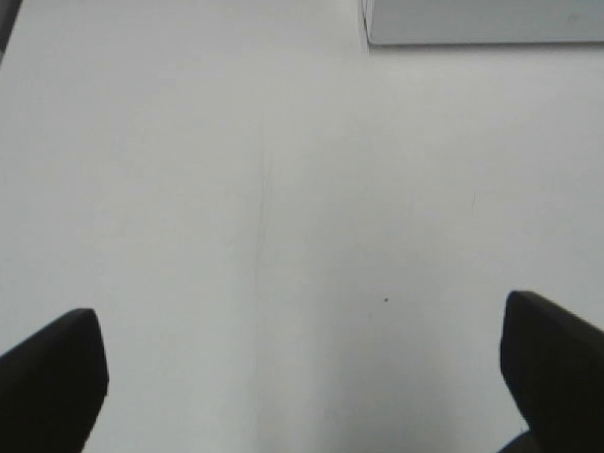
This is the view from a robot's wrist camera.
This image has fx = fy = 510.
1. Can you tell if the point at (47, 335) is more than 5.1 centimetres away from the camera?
yes
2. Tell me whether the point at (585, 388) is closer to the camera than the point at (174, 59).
yes
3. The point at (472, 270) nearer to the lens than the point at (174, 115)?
yes
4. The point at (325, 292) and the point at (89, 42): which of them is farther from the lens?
the point at (89, 42)
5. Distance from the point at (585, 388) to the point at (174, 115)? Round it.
41 centimetres
